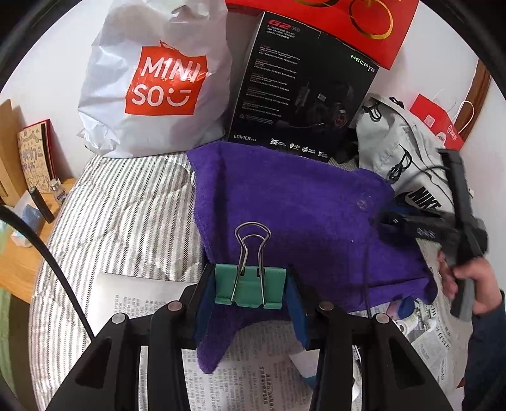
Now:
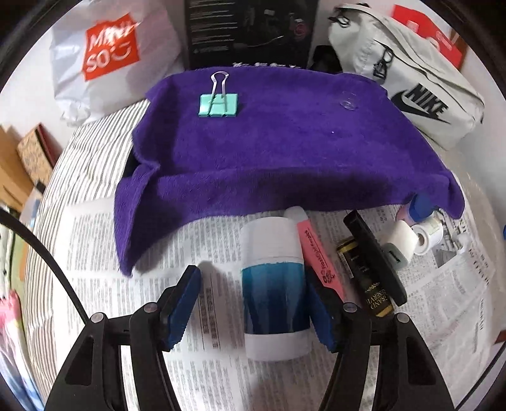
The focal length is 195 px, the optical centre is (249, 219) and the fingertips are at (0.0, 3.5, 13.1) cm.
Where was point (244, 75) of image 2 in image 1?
[286, 164]
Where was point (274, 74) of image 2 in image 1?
[312, 169]
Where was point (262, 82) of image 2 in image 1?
[300, 176]
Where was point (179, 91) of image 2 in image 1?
[227, 167]
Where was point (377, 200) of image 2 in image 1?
[373, 301]
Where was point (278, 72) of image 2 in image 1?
[316, 167]
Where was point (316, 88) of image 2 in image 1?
[341, 189]
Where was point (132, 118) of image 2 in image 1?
[168, 176]
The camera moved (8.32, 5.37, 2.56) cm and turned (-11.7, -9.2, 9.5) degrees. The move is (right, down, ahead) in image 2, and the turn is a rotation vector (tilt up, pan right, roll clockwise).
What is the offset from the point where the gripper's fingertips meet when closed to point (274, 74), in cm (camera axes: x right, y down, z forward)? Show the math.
In image 1: (312, 169)
Lens distortion: significant, but it mostly cancels in the depth
Corrected for the turn = (312, 169) rotated by (11.7, 9.2, -9.5) degrees = (342, 104)
Parallax in x = 342 - 274 = 68 px
Pixels from centre = 342 - 249 = 93 px
Depth = (focal length * move right - pixels from centre * move ahead) / parallax = (195 * 8.32 - 93 * 2.56) / 68 = (1622.4 - 238.08) / 68 = 1384.32 / 68 = 20.4 cm
Right of the camera ~ 3.2 cm
Down from the camera ~ -19.3 cm
Offset = (right, down, depth) - fingertips = (3.2, -19.3, 20.4) - (0.0, 3.5, 13.1) = (3.2, -22.8, 7.3) cm
Between the fingers? no
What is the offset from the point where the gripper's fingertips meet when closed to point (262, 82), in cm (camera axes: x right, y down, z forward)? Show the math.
In image 1: (300, 176)
Lens distortion: significant, but it mostly cancels in the depth
Corrected for the turn = (300, 176) rotated by (11.7, 9.2, -9.5) degrees = (328, 116)
Parallax in x = 328 - 262 = 66 px
Pixels from centre = 328 - 249 = 79 px
Depth = (focal length * move right - pixels from centre * move ahead) / parallax = (195 * 8.32 - 79 * 2.56) / 66 = (1622.4 - 202.24) / 66 = 1420.16 / 66 = 21.5 cm
Right of the camera ~ 1.7 cm
Down from the camera ~ -18.4 cm
Offset = (right, down, depth) - fingertips = (1.7, -18.4, 21.5) - (0.0, 3.5, 13.1) = (1.7, -21.9, 8.4) cm
Between the fingers? no
